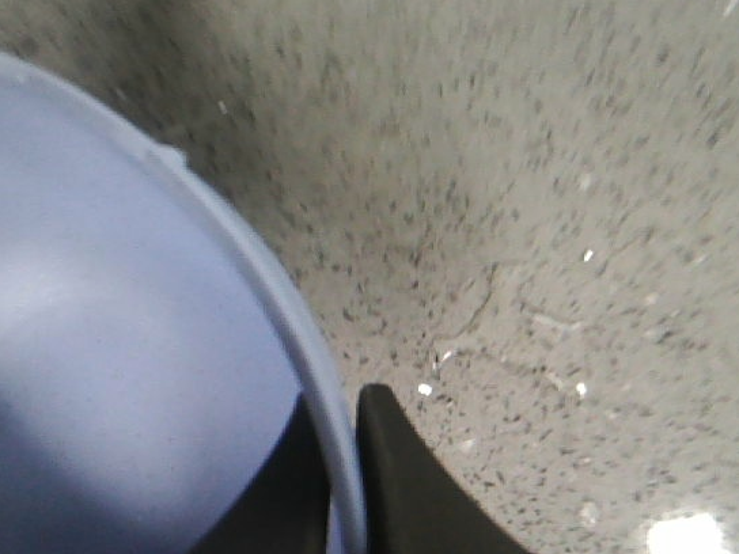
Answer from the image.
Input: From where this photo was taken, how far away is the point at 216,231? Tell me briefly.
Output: Depth: 13.3 centimeters.
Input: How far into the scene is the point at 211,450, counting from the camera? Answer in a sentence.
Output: I'd say 14.5 centimeters.
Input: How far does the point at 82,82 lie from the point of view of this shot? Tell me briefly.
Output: Depth: 21.0 centimeters.
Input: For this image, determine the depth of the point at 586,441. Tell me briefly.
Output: 19.6 centimeters or so.
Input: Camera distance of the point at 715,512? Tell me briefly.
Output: Roughly 19.3 centimeters.
